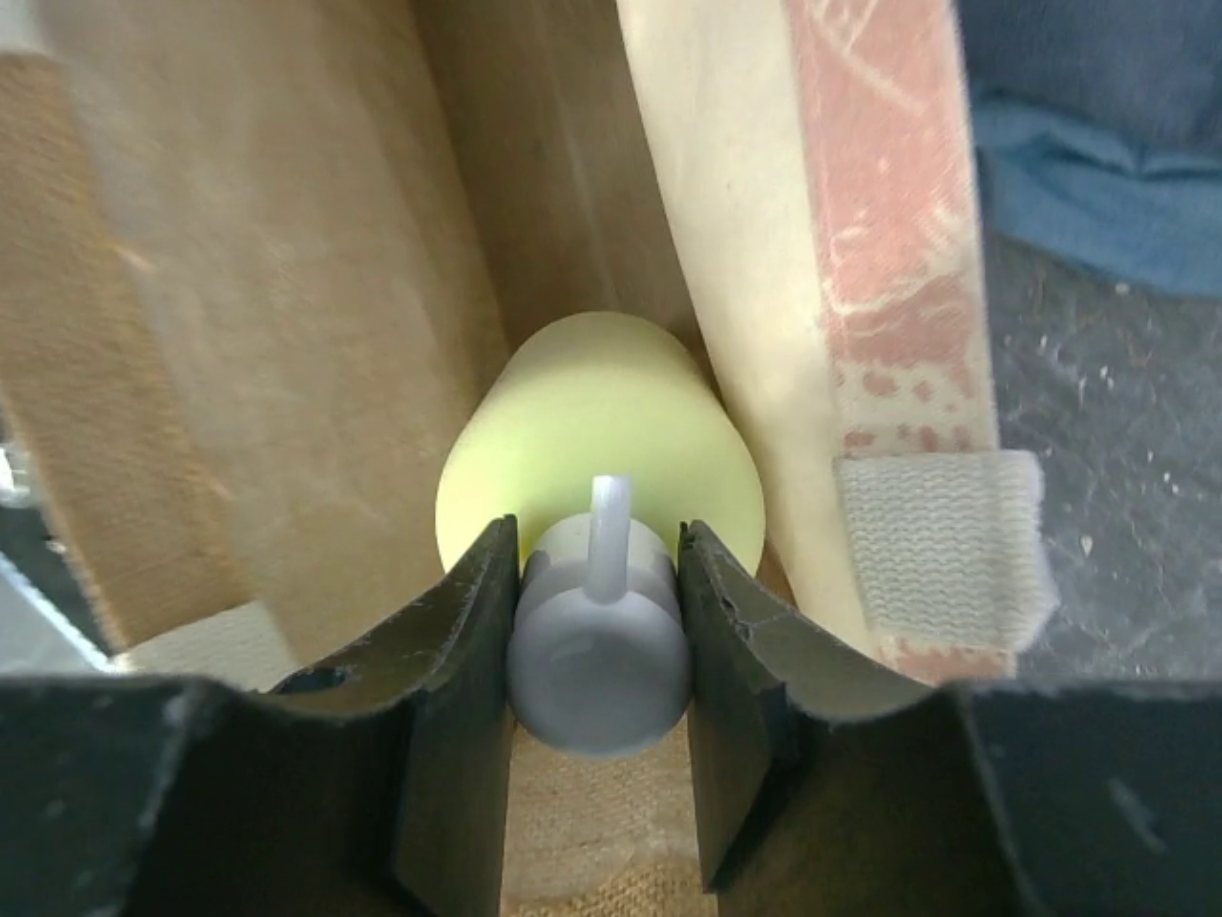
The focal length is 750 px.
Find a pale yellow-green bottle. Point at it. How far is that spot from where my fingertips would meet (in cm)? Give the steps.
Where the fingertips would meet: at (601, 545), depth ≈ 14.9 cm
Pale yellow-green bottle: at (600, 396), depth ≈ 14.9 cm
Ahead = object depth - fingertip depth = 14.9 - 14.9 = 0.0 cm
Right of the fingertips ≈ 0.0 cm
Down from the fingertips ≈ -3.0 cm
Distance = √(ahead² + right² + down²) = √(0.0² + 0.0² + (-3.0)²) = 3.0 cm
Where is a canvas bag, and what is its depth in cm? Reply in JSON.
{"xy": [294, 218], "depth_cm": 20.6}
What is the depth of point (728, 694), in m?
0.090
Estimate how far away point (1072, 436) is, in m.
0.351
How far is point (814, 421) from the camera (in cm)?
15.2
